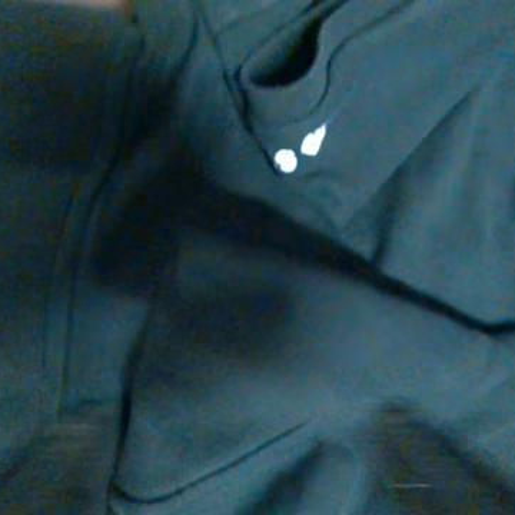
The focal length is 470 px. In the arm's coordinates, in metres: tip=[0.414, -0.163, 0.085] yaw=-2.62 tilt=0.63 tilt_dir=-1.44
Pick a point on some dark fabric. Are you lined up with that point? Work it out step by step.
Dark fabric: pixel (170, 299)
Where the gripper would land if it went straight down: (185, 378)
Offset right in the picture ≈ -0.006 m
Offset up in the picture ≈ 0.026 m
Picture right, in the arm's axes = (cos(yaw), sin(yaw)) = (cos(-2.62), sin(-2.62)) = (-0.867, -0.498)
Picture up, in the arm's axes = (-sin(yaw), cos(yaw)) = (0.498, -0.867)
Move = offset right * picture right + offset up * picture up = -0.006 * (-0.867, -0.498) + 0.026 * (0.498, -0.867) = (0.018, -0.020) m
Goal = tip + move = (0.414, -0.163) + (0.018, -0.020) = (0.432, -0.183) m
Distance to move = sqrt(0.018^2 + (-0.020)^2) = 0.027 m
Lined up (within 0.02 m)? 0.027 >= 0.02, so no
